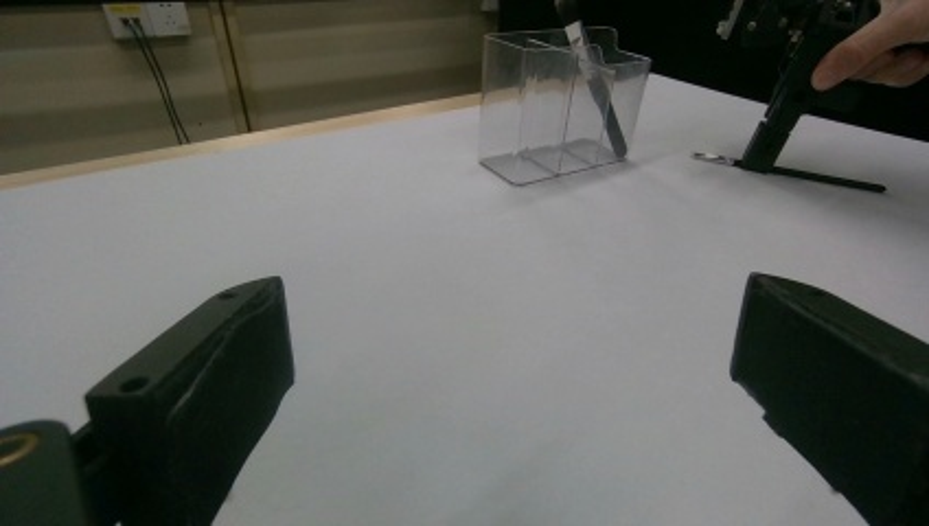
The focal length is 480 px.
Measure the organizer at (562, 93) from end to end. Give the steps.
Real size ≈ 13.0 cm
Edges: (483, 106), (638, 106)
Apparent size = 638 − 483 = 155 px
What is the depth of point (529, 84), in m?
0.325
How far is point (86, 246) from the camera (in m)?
0.282
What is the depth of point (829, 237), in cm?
32.5
